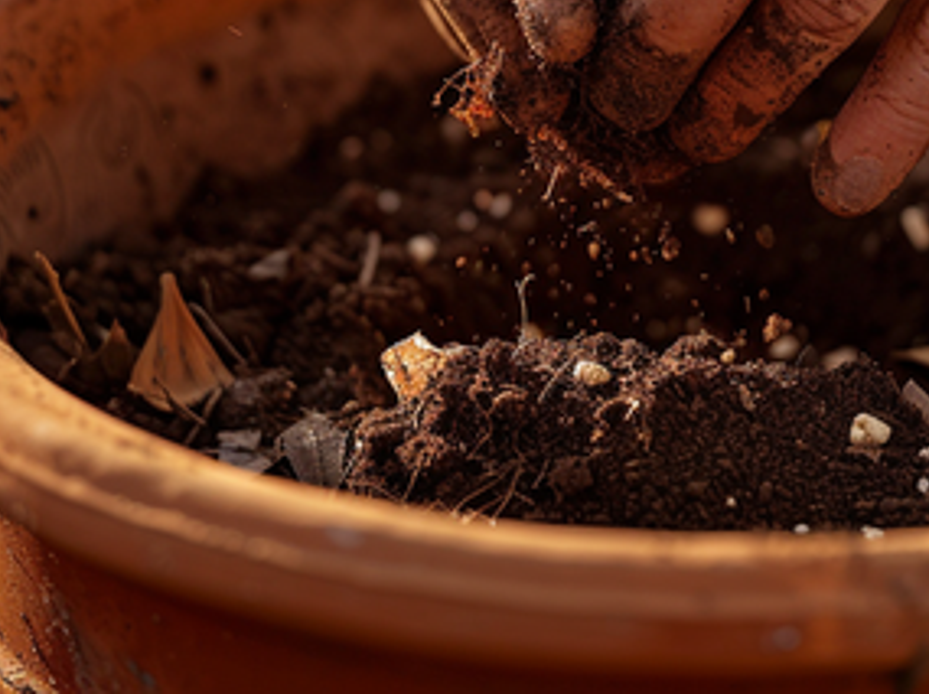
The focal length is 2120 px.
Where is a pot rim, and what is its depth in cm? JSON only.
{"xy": [643, 571], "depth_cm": 36.0}
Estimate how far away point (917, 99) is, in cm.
46.8
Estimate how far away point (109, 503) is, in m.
0.378
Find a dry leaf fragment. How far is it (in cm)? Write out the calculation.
Position in the image: (177, 356)
Edges: (171, 275), (180, 405)
Size in pixels = √((180 - 171)² + (405 - 275)²) = 130 px
True size ≈ 3.1 cm
Distance = focal length · true size / size in pixels = 2120 · 3.1 / 130 = 50.6 cm
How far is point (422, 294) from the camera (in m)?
0.563
